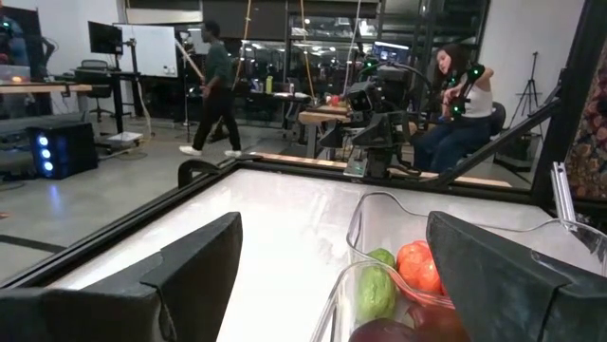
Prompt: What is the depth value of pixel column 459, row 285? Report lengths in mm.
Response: About 87 millimetres

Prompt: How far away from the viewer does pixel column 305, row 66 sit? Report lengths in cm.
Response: About 421.4 centimetres

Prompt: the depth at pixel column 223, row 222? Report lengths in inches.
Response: About 3.7 inches

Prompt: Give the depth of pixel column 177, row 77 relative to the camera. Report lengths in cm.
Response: About 441.9 centimetres

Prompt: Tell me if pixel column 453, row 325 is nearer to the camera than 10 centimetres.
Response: No

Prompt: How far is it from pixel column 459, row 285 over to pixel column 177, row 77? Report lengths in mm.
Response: About 4943 millimetres

